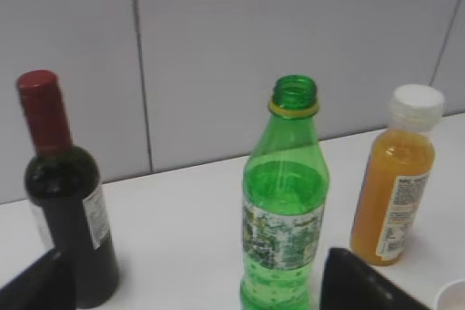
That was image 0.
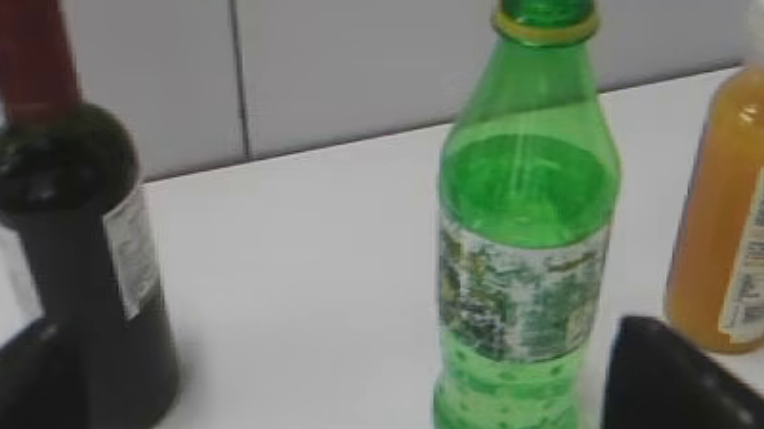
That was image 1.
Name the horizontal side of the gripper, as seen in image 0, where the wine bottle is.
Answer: left
